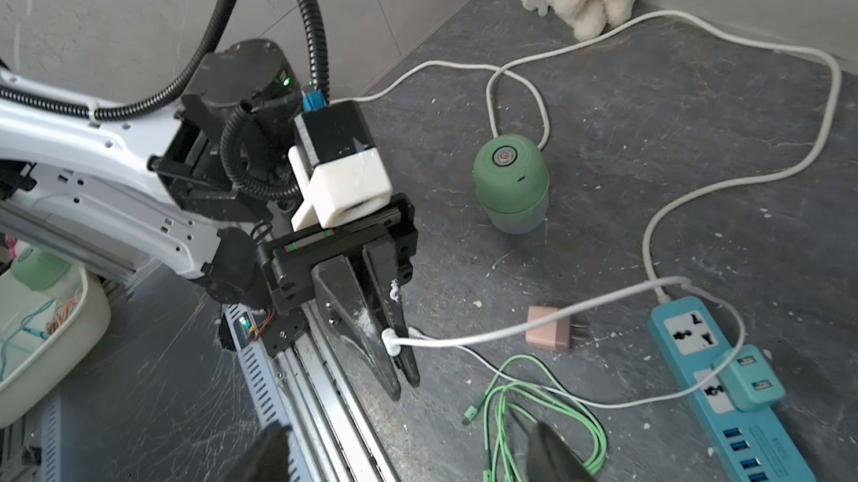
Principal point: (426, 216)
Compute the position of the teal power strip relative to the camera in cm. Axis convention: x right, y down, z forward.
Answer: (28.9, 19.2, 31.2)
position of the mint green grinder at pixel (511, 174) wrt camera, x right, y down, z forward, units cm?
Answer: (11.2, -4.5, 44.1)
